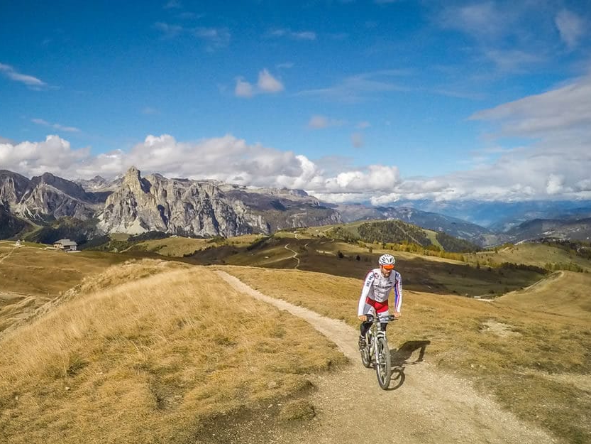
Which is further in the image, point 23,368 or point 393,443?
point 23,368

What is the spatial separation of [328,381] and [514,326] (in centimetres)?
1435

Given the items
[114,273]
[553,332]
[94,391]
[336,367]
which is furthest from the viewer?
[114,273]

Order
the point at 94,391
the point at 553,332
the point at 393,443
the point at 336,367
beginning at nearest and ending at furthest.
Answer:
1. the point at 393,443
2. the point at 94,391
3. the point at 336,367
4. the point at 553,332

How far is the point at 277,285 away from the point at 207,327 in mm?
23963

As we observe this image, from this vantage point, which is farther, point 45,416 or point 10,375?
point 10,375

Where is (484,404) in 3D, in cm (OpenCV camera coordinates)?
(578, 565, 1254)

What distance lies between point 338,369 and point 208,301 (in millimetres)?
12808

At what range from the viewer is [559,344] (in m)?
19.2

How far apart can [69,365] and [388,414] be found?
40.3 ft

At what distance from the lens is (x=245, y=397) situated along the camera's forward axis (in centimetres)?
1241

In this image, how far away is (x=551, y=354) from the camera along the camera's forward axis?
17.5 metres

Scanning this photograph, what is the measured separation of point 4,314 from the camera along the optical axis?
200 feet

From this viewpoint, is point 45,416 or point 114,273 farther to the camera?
point 114,273

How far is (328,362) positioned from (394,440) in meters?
5.52

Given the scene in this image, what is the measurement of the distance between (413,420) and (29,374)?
14.2 metres

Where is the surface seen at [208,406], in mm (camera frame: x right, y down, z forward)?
(-2651, 5645, 11712)

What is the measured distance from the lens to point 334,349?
17472 mm

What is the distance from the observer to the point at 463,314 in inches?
1051

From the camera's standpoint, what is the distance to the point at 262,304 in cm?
2783

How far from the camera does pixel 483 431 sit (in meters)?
10.9

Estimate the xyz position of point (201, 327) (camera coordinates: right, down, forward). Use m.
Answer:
(-4.98, 5.61, 20.18)

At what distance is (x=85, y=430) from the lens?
34.4 ft
